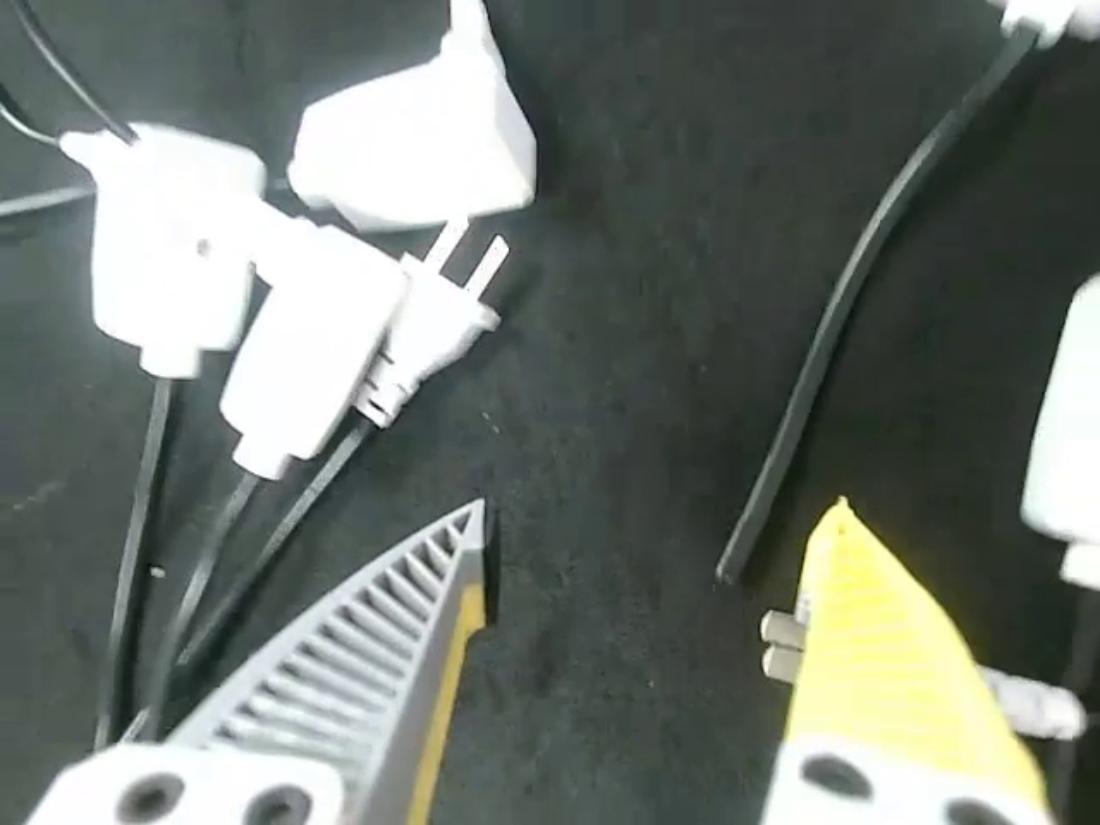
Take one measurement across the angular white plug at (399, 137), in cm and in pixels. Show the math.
True span ≈ 5.8 cm
Opposite edges: (290, 180), (513, 93)
Apparent span = √((513 - 290)² + (180 - 93)²) = 239 px
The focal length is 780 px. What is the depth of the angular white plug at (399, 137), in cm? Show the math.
Depth = focal length · true span / apparent span = 780 · 5.8 / 239 = 18.9 cm
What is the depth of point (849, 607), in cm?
10.2
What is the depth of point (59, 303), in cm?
23.1
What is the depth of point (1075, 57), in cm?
17.0
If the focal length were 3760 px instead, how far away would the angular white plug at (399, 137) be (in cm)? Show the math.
Depth = focal length · true span / apparent span = 3760 · 5.8 / 239 = 91.2 cm
